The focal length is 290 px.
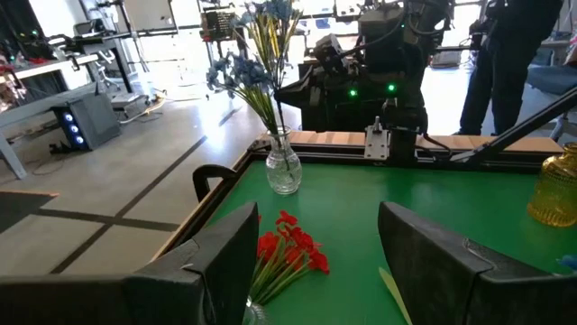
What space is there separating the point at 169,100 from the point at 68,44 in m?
1.343

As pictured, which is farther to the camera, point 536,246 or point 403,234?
point 536,246

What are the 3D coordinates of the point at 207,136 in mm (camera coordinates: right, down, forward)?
(-878, -298, 3062)

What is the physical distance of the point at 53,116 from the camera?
3029 mm

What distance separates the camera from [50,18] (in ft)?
11.178

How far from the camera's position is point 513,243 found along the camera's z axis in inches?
17.36

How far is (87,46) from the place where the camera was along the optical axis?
3.342 metres

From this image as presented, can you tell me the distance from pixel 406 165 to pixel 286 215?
336mm

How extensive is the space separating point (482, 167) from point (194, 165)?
2.290 m

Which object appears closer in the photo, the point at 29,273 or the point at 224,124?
the point at 29,273

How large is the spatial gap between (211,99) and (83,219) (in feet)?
8.406

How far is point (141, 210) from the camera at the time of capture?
202.7cm

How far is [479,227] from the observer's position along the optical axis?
1.561ft

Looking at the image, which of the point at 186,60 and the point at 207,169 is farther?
the point at 186,60

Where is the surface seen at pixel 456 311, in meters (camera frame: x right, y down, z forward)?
(0.036, 0.032, 0.063)

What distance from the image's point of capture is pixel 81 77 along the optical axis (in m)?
3.310

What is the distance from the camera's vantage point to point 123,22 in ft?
11.770
